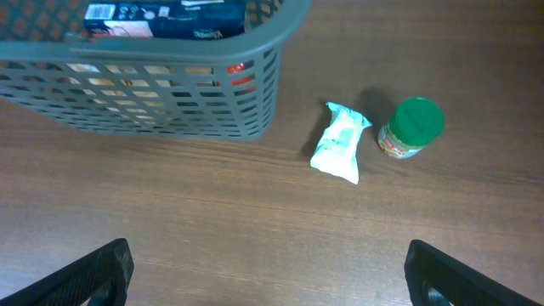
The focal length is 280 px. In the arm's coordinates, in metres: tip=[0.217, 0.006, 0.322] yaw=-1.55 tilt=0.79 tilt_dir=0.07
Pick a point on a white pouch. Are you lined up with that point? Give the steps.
White pouch: pixel (333, 158)
Going straight down, the gripper lands at: (280, 255)
Error right in the image ≈ 0.080 m
Error up in the image ≈ 0.135 m
Image right, in the arm's axes = (cos(yaw), sin(yaw)) = (cos(-1.55), sin(-1.55)) = (0.021, -1.000)
Image up, in the arm's axes = (-sin(yaw), cos(yaw)) = (1.000, 0.021)
Move = error right · image right + error up · image up = 0.080 · (0.021, -1.000) + 0.135 · (1.000, 0.021) = (0.137, -0.077) m
Target = tip + move = (0.217, 0.006) + (0.137, -0.077) = (0.354, -0.071) m
Length of the move = √(0.137² + (-0.077)²) = 0.157 m
Lined up (within 0.02 m)? 0.157 ≥ 0.02, so no
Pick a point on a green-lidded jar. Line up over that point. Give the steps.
Green-lidded jar: pixel (414, 127)
Going straight down, the gripper lands at: (280, 255)
Error right in the image ≈ 0.183 m
Error up in the image ≈ 0.163 m
Image right, in the arm's axes = (cos(yaw), sin(yaw)) = (cos(-1.55), sin(-1.55)) = (0.021, -1.000)
Image up, in the arm's axes = (-sin(yaw), cos(yaw)) = (1.000, 0.021)
Move = error right · image right + error up · image up = 0.183 · (0.021, -1.000) + 0.163 · (1.000, 0.021) = (0.167, -0.180) m
Target = tip + move = (0.217, 0.006) + (0.167, -0.180) = (0.384, -0.174) m
Length of the move = √(0.167² + (-0.180)²) = 0.246 m
Lined up before the move (within 0.02 m)? 0.246 ≥ 0.02, so no
